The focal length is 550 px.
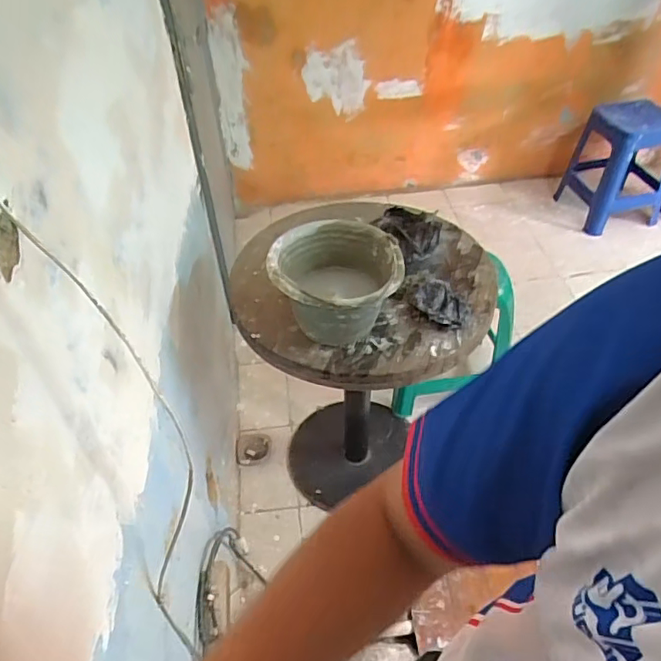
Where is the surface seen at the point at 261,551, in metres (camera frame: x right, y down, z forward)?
(-0.199, 0.644, 1.586)

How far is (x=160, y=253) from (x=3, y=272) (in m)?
0.632

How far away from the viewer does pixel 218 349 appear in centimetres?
175.4

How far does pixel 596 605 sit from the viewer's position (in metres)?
0.216

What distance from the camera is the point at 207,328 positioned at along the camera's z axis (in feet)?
5.348

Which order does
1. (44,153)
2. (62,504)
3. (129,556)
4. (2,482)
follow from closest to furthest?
(2,482)
(62,504)
(44,153)
(129,556)

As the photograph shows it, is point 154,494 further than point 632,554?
Yes

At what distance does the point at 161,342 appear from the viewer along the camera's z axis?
1.031 metres

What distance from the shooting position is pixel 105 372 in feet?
2.331

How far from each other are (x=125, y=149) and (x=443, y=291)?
64.7 cm

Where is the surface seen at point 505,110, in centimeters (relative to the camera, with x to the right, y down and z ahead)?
(73.9, -92.6, 234.3)

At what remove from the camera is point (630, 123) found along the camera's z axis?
242.2 centimetres

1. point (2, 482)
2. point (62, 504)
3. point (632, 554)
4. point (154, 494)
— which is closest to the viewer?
point (632, 554)

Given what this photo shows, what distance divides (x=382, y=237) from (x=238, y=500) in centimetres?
99.7

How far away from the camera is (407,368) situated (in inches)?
41.89

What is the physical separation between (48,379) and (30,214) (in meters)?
0.165

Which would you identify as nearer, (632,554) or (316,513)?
(632,554)

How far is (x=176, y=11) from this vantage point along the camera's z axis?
1.590 m

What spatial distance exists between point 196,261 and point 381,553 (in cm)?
126.9

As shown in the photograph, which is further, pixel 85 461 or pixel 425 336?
pixel 425 336

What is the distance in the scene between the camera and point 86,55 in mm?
777

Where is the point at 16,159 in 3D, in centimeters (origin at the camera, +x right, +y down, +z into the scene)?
(-30.2, -16.5, 53.3)

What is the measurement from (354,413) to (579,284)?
4.288 feet
